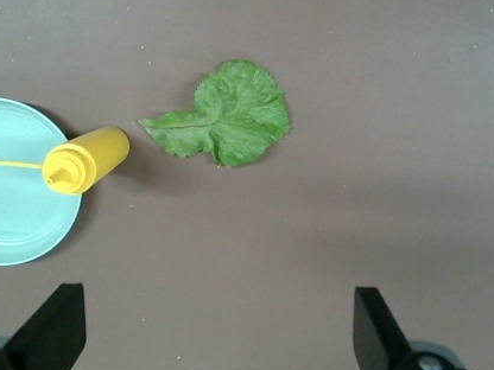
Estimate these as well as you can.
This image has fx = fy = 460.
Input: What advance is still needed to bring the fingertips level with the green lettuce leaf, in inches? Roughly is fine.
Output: 15 inches
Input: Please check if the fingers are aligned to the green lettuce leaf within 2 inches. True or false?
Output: True
